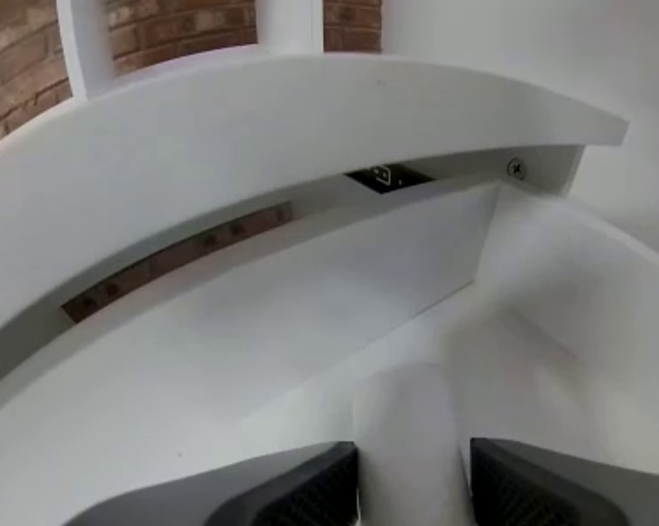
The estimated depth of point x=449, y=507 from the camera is 2.4 inches.
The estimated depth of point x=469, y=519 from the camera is 2.2 inches.
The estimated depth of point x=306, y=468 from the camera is 2.6 inches.
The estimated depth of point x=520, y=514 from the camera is 1.6 inches.
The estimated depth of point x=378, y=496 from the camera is 2.8 inches.
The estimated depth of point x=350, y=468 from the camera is 3.1 inches.
